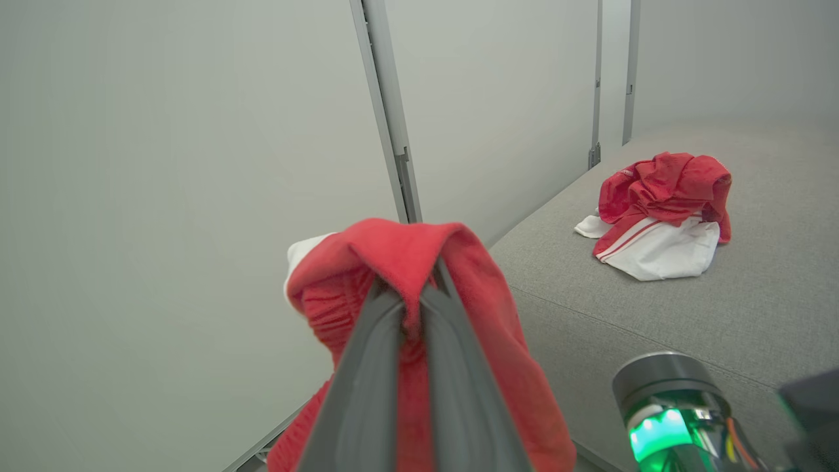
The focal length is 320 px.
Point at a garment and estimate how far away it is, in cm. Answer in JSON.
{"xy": [659, 223], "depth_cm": 41.4}
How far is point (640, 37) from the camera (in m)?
1.245
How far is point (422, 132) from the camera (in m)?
0.758
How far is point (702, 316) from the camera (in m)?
0.345
